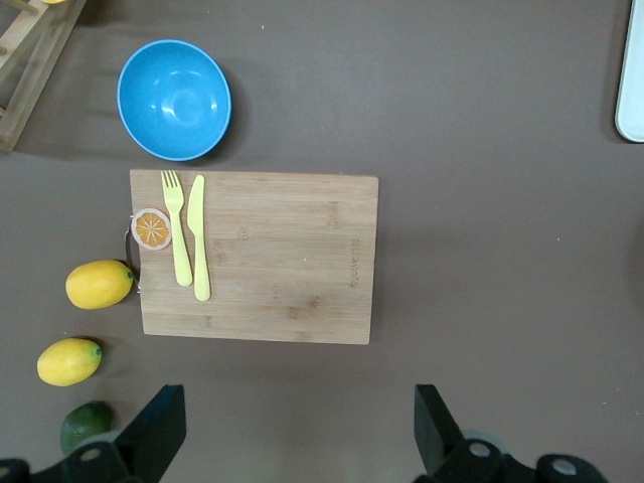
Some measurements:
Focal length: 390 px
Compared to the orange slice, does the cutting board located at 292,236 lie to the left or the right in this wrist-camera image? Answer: right
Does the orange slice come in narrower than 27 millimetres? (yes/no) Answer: no
